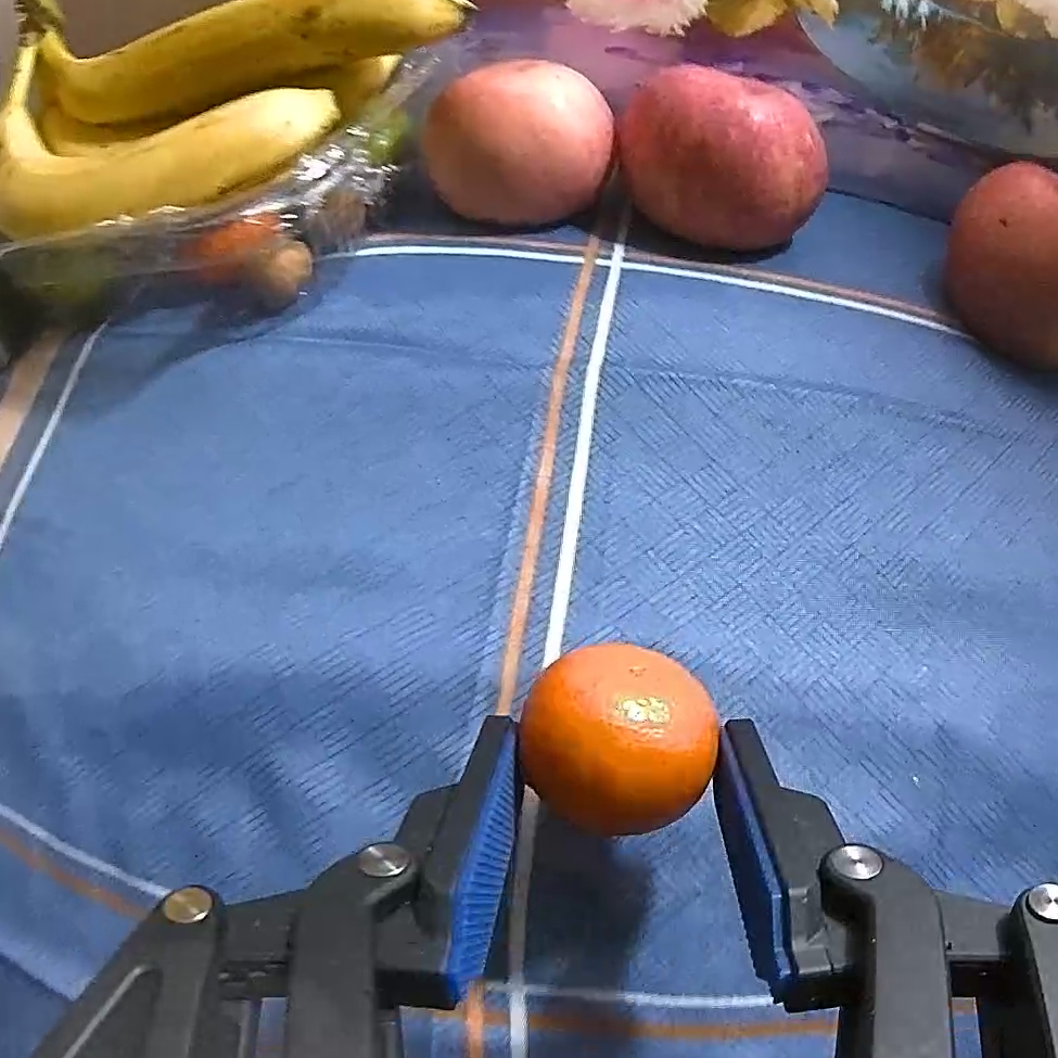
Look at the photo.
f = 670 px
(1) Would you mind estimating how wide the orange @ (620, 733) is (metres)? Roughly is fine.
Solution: It's about 0.04 metres across.
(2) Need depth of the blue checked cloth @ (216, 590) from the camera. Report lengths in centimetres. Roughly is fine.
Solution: Depth: 16 centimetres.
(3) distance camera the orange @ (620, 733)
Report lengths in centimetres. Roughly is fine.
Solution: It's about 11 centimetres away.
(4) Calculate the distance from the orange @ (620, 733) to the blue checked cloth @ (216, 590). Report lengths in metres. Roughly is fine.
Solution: Estimated: 0.12 metres.
